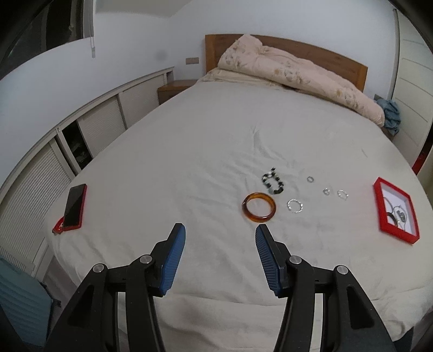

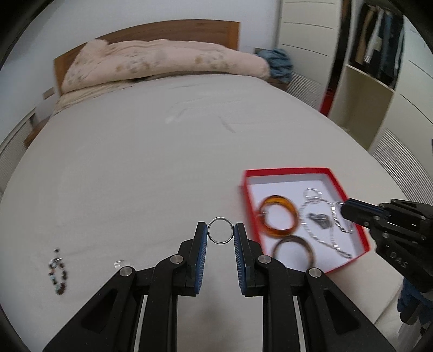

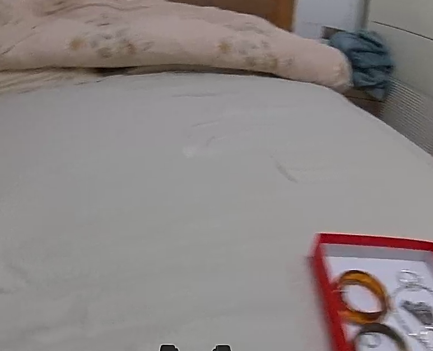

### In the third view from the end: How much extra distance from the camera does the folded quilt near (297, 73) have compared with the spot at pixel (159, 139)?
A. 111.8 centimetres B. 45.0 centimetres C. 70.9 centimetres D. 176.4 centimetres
B

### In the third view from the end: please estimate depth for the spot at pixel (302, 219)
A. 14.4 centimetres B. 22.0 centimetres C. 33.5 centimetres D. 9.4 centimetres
C

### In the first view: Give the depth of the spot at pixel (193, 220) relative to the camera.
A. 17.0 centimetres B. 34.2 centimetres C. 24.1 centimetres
B

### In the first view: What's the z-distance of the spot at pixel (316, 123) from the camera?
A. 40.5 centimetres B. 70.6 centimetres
B

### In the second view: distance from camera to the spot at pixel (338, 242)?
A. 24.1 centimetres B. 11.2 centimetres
A

